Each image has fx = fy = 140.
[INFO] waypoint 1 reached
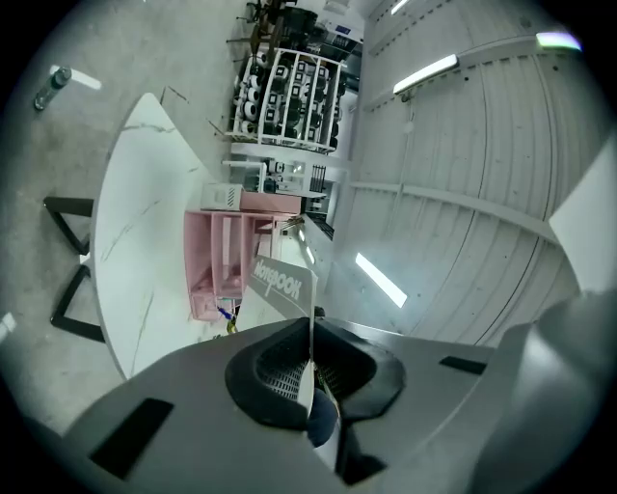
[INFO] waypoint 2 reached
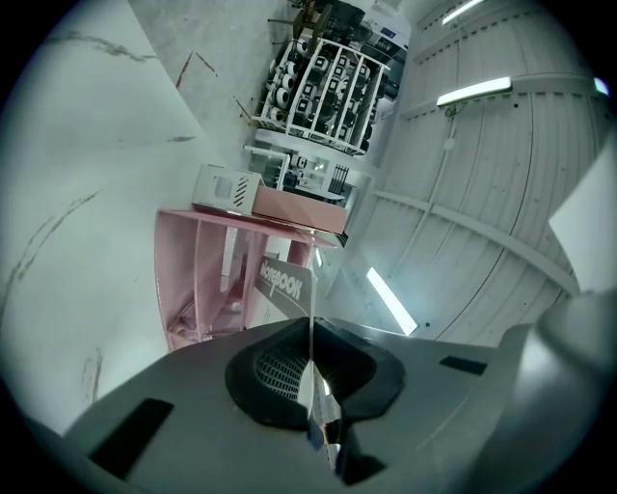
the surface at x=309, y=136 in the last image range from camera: 7.6 feet
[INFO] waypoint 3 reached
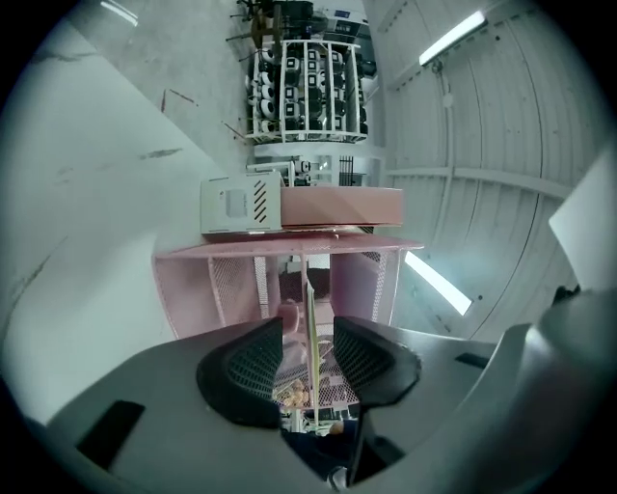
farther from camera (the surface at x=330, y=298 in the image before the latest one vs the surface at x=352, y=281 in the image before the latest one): the surface at x=330, y=298 in the image before the latest one
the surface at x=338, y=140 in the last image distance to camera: 7.9 feet
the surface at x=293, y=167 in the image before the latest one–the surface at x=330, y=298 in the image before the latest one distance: 14.0 feet
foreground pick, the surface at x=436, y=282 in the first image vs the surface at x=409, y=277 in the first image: the surface at x=436, y=282 in the first image
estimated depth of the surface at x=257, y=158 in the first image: 9.5 feet
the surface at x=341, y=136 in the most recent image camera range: 7.3 feet
